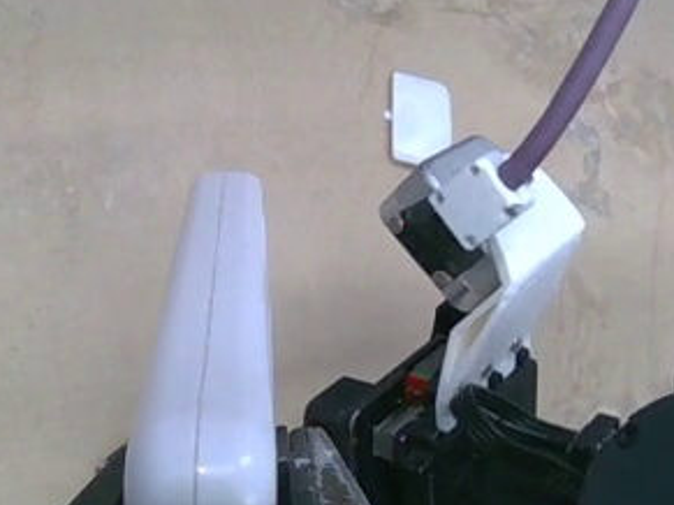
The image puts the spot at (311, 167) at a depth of 469 mm.
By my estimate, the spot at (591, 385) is 527 mm from the camera.
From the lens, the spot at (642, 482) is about 211 mm away.
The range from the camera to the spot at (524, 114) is 558 mm.
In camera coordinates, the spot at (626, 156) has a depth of 596 mm.
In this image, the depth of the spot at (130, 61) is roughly 434 mm.
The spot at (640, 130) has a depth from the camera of 610 mm.
